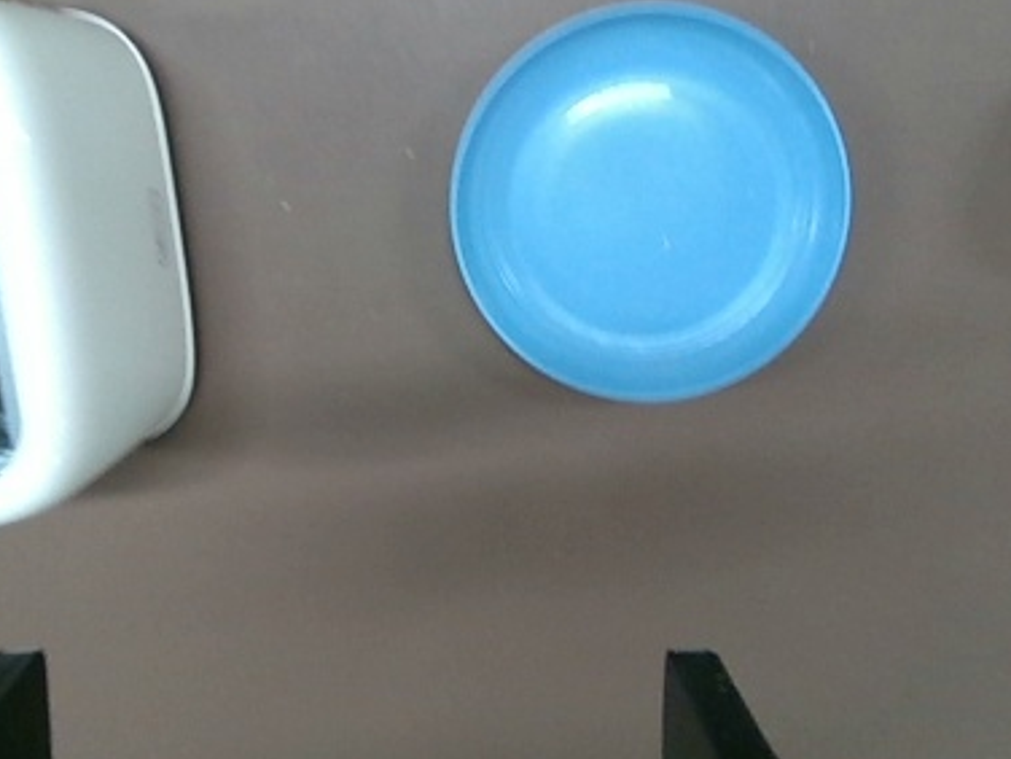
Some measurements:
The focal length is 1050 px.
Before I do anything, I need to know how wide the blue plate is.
About 197 mm across.
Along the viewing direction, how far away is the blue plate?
Estimated at 538 mm.
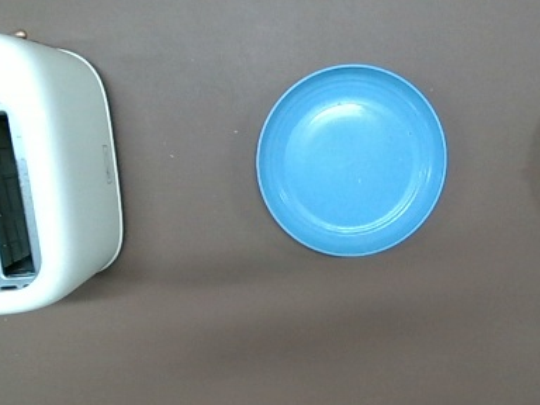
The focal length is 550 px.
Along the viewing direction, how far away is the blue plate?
Estimated at 582 mm.
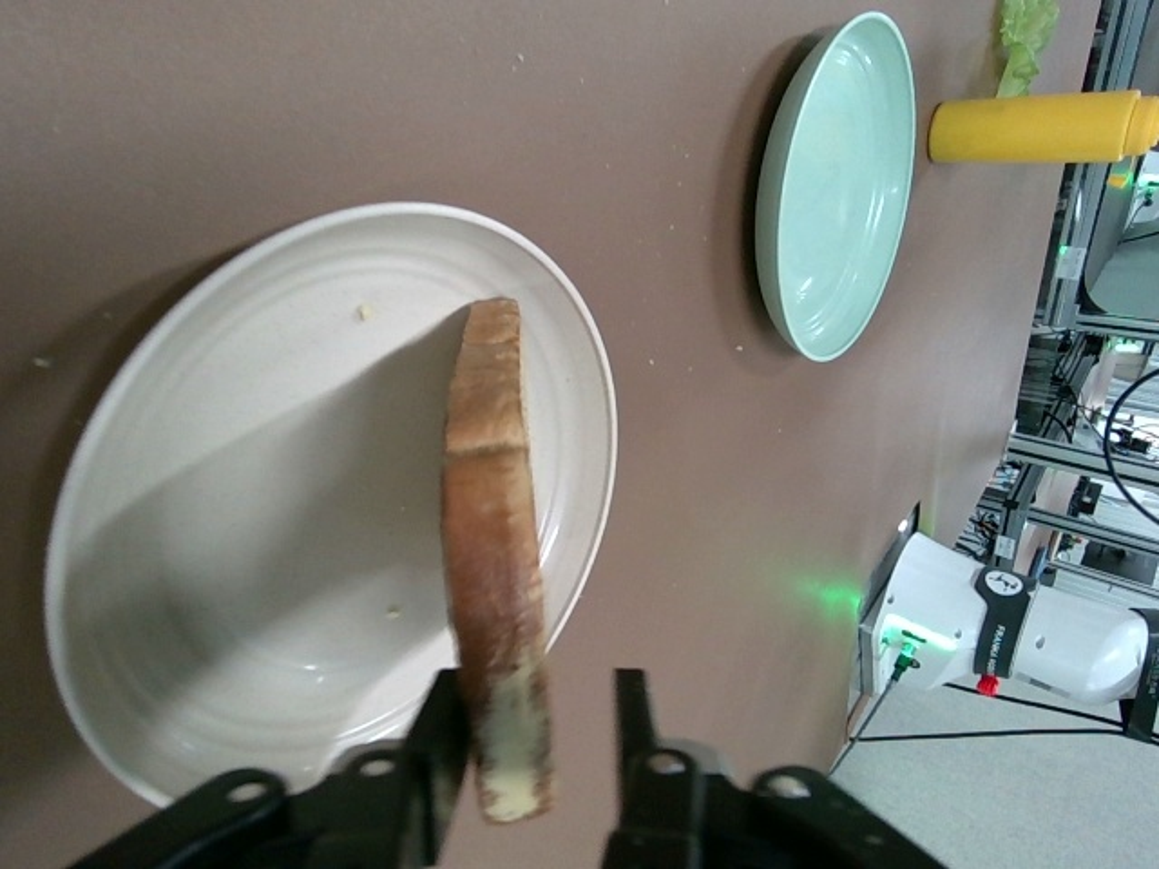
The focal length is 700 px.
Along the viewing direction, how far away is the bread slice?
Estimated at 153 mm.
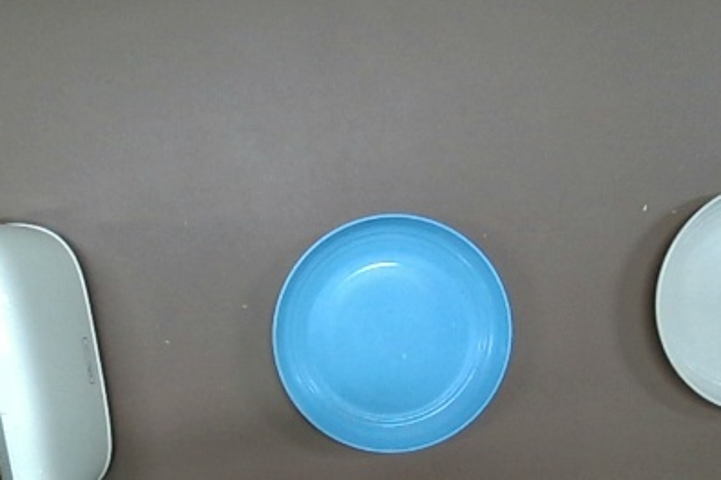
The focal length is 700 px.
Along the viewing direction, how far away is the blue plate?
Estimated at 598 mm.
